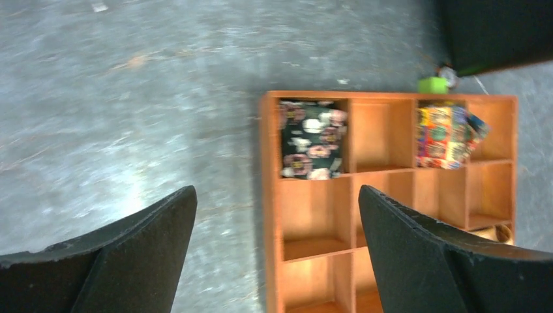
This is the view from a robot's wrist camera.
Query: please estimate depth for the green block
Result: Approx. 14.2 inches.
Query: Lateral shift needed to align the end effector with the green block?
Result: 7.8 inches to the right.
